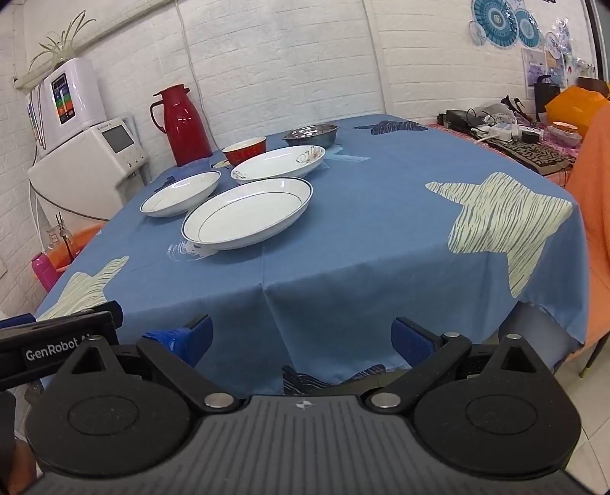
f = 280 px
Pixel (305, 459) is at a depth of 4 cm.
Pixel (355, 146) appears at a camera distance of 61 cm.
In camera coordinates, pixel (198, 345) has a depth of 11 cm.
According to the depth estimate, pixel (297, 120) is 100 cm from the camera.
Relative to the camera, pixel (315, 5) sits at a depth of 76 cm.
